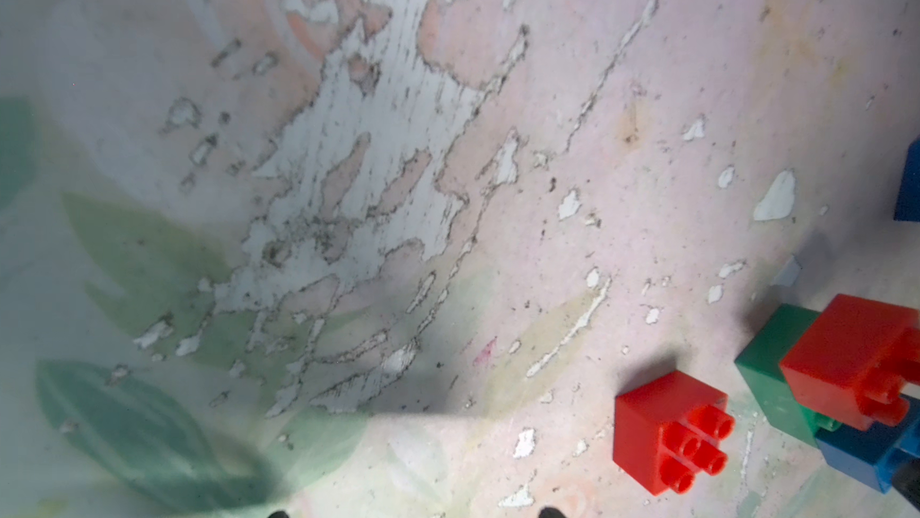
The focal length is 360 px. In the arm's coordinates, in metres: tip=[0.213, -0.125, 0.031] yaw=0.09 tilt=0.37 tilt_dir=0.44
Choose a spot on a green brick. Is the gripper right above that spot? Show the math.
Green brick: at (791, 418)
Where the gripper would land: (393, 463)
Gap right in the picture ≈ 0.174 m
Gap up in the picture ≈ -0.013 m (as if seen from straight overhead; perspective puts the point's pixel above the landing spot)
Picture right, in the arm's axes = (cos(yaw), sin(yaw)) = (cos(0.09), sin(0.09)) = (0.996, 0.090)
Picture up, in the arm's axes = (-sin(yaw), cos(yaw)) = (-0.090, 0.996)
Move = gap right × picture right + gap up × picture up = 0.174 × (0.996, 0.090) + (-0.013) × (-0.090, 0.996) = (0.174, 0.003) m
Goal = tip + move = (0.213, -0.125) + (0.174, 0.003) = (0.387, -0.122) m
Distance to move = √(0.174² + 0.003²) = 0.174 m
Lined up (within 0.02 m)? 0.174 ≥ 0.02, so no
